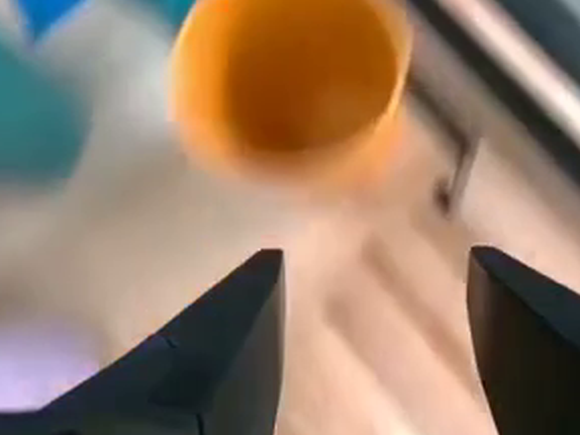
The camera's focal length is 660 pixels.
depth of the spot at pixel 348,361 relative to the spot at pixel 300,114, how much more
[meters]
=> 0.141 m
Is it the case that the spot at pixel 494,138 lies farther from the camera than the spot at pixel 85,59?
=> yes
How far from the camera would you say the spot at pixel 330,385 is? [meters]
=> 0.441 m
